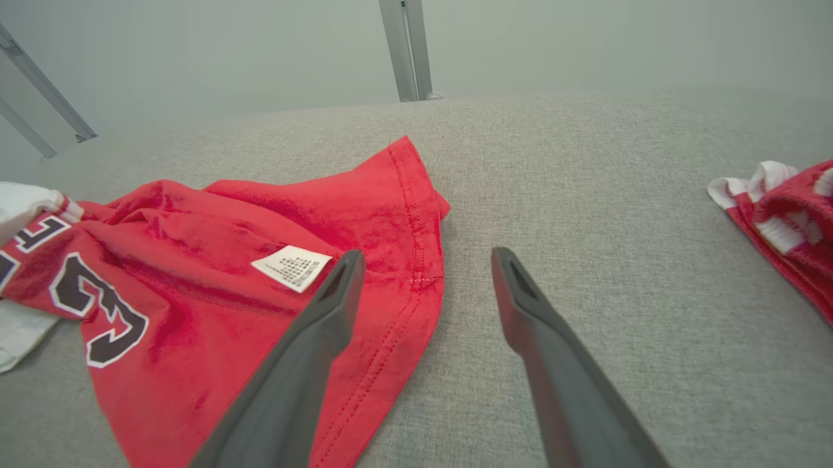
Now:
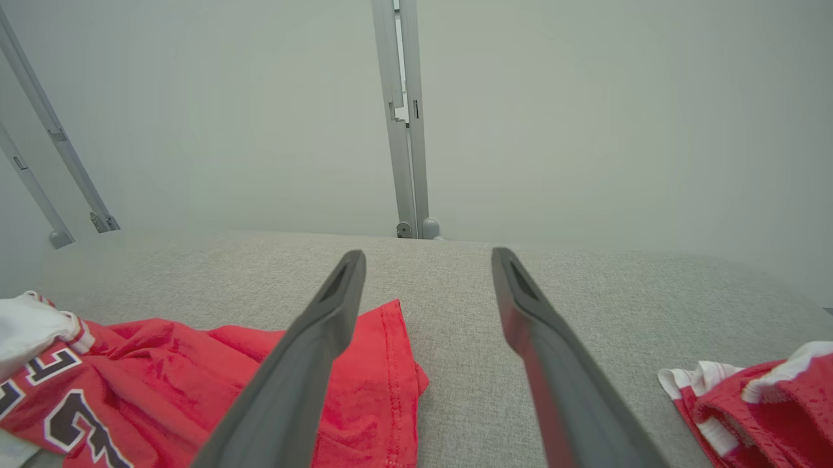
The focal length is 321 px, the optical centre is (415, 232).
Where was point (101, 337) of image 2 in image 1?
[91, 209]
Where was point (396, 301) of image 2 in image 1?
[404, 138]
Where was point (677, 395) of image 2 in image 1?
[730, 204]
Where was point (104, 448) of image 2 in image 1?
[116, 307]
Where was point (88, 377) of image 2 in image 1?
[81, 240]
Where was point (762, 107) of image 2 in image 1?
out of view
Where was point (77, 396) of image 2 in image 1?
[74, 260]
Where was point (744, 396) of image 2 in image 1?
[816, 189]
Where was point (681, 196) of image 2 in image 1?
[722, 37]
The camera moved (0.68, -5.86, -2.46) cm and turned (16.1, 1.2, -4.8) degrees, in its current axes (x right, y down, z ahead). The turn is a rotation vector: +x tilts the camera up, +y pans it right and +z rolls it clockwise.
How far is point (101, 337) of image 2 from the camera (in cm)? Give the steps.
In image 1: (91, 209)
Lens distortion: too large to triangulate
Depth by eye ≈ 23.8 cm
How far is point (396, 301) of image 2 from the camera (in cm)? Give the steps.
In image 1: (404, 138)
Lens distortion: small
Without the rotation = (404, 138) rotated by (-16.1, -1.2, 4.8) degrees = (402, 230)
Shift in y = 230 − 301 = -71 px
Pixels from centre = 230 − 232 = -2 px
Depth = (focal length × move down − pixels from centre × move ahead) ÷ shift = (321 × (-5.86) − (-2) × (-2.46)) ÷ (-71) = (-1881.06 − 4.92) ÷ (-71) = -1885.98 ÷ (-71) = 26.6 cm
